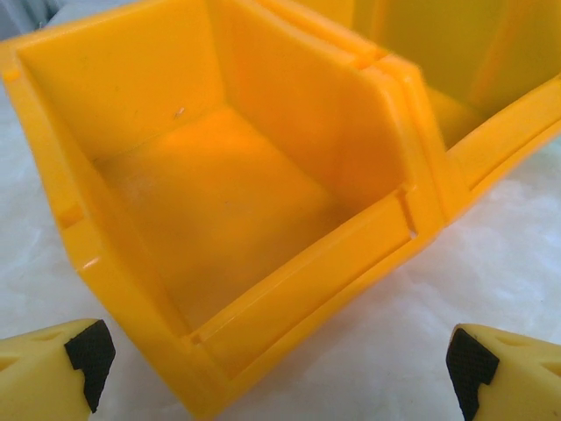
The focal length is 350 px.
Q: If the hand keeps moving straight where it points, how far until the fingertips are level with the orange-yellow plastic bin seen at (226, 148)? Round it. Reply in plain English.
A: Counting only the direction the gripper points, the orange-yellow plastic bin seen at (226, 148) is ahead of the jaw tips by 0.15 m.
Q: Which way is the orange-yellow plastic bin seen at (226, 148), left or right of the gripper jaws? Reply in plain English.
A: Relative to the end effector, the orange-yellow plastic bin seen at (226, 148) falls on the left.
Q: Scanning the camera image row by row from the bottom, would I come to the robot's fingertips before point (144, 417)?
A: No.
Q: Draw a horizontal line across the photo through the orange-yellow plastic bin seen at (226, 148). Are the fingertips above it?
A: No.
